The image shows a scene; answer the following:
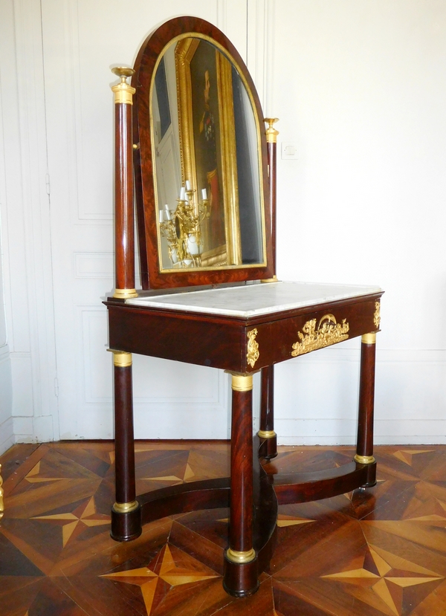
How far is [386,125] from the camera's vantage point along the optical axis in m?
2.55

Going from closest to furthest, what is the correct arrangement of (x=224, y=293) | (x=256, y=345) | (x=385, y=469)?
(x=256, y=345), (x=224, y=293), (x=385, y=469)

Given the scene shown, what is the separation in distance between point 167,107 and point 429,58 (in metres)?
1.51

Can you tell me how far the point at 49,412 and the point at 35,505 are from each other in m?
0.71

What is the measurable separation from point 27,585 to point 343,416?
1728 millimetres

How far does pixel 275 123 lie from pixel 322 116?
0.24 metres

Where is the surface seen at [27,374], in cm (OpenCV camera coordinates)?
(-102, 35, 266)

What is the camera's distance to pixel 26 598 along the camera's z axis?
150 cm

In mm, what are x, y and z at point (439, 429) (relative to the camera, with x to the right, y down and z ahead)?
(1160, 649, 2727)

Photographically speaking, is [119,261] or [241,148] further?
[241,148]

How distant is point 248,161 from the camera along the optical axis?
2111 mm

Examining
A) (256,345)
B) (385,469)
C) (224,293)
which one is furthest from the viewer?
(385,469)

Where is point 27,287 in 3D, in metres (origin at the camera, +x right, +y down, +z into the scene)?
(-1.00, -0.10, 2.61)

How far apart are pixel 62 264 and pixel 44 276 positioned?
109 mm

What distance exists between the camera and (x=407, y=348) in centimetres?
270

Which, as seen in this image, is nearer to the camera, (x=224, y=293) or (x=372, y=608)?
(x=372, y=608)

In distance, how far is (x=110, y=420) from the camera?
2711 mm

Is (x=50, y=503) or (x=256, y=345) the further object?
(x=50, y=503)

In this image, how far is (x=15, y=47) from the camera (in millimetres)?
2451

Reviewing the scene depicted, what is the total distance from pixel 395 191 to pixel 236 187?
3.26ft

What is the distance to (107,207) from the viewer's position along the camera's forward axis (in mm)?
2572

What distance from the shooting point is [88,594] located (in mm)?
1524

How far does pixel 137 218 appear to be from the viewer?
171cm
